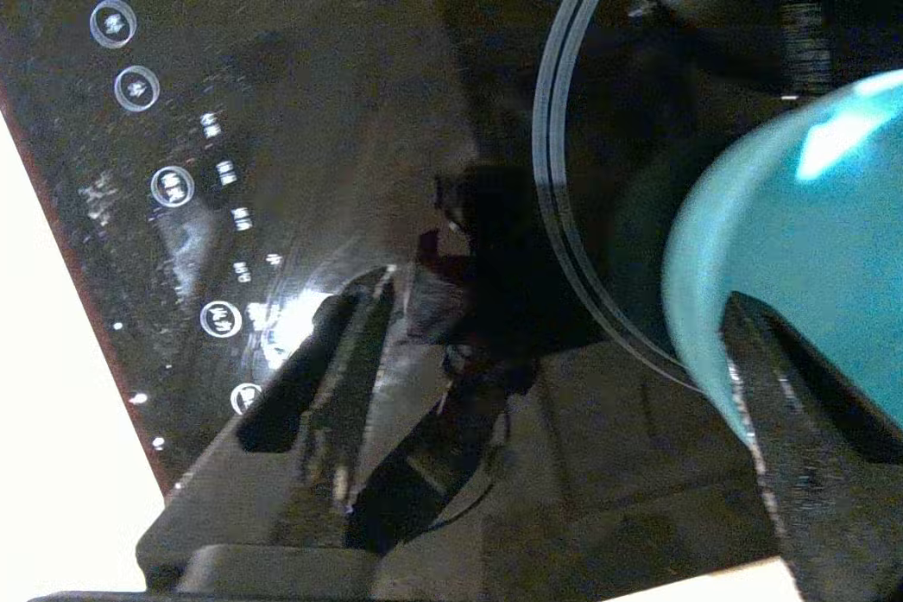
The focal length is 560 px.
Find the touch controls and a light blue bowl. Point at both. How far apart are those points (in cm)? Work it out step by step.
Touch controls: pixel (171, 186), depth ≈ 18.3 cm
Light blue bowl: pixel (868, 260), depth ≈ 18.7 cm
Difference in the image plane ≈ 23.3 cm
Depth difference = 18.7 - 18.3 = 0.4 cm
Total distance = sqrt(difference in the image plane^2 + depth difference^2) = sqrt(23.3^2 + 0.4^2) = 23.3 cm
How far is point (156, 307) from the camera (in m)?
0.19
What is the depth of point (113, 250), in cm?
18.7
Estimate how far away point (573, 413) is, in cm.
20.6
